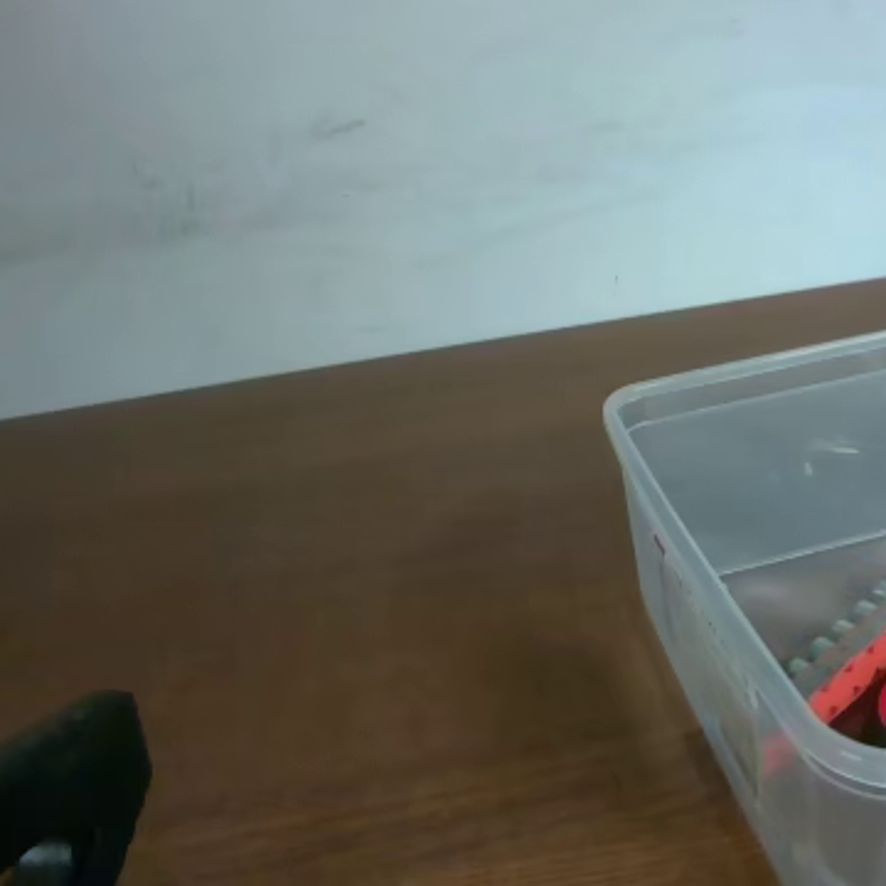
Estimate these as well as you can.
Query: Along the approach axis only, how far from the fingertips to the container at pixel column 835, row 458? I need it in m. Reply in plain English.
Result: About 0.238 metres along the axis.
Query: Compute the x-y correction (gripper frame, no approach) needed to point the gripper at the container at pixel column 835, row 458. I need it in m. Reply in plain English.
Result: Move the gripper 0.133 metres to the right and 0.086 metres down.
